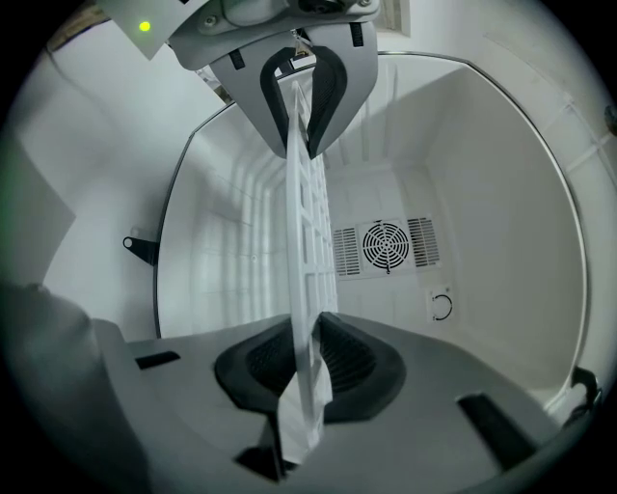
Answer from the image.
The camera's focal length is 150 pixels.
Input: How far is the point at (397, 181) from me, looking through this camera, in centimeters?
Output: approx. 24.9 cm
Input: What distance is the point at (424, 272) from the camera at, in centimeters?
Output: approx. 21.1 cm
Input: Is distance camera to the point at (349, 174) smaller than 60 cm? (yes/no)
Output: yes
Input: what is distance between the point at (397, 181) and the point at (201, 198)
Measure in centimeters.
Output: approx. 34.0 cm
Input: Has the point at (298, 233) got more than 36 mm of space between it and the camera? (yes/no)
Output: yes
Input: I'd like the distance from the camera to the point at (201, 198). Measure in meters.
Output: approx. 0.171 m
